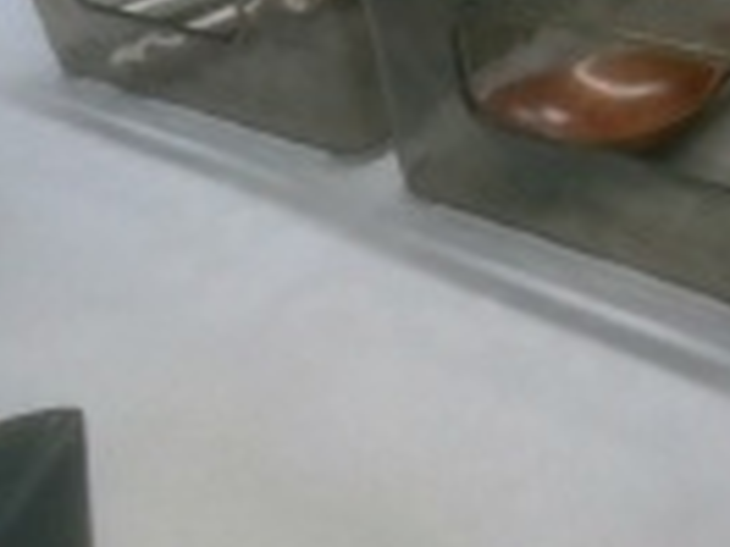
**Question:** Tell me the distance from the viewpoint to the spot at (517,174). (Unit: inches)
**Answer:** That's 11.4 in.

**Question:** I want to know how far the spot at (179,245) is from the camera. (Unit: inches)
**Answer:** That's 13.0 in.

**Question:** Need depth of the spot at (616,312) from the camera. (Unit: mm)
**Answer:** Depth: 272 mm.

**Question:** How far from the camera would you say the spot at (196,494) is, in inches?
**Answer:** 10.0 in or so.

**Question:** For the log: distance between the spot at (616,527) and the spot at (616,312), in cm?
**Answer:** Roughly 6.3 cm.

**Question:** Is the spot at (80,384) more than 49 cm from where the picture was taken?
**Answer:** No.

